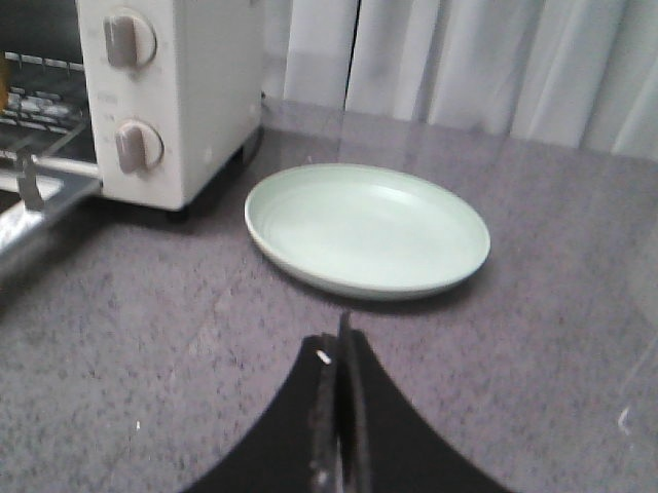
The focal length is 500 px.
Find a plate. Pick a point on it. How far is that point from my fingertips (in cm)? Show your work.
Where the fingertips would meet: at (338, 373), depth ≈ 11.7 cm
Plate: at (355, 230), depth ≈ 42.8 cm
Ahead = object depth − fingertip depth = 42.8 − 11.7 = 31.1 cm
Right of the fingertips ≈ 2.2 cm
Down from the fingertips ≈ -3.5 cm
Straight-line distance = √(ahead² + right² + down²) = √(31.1² + 2.2² + (-3.5)²) = 31.4 cm
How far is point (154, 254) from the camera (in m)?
0.375
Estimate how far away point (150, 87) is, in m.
0.334
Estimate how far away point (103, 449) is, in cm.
24.0
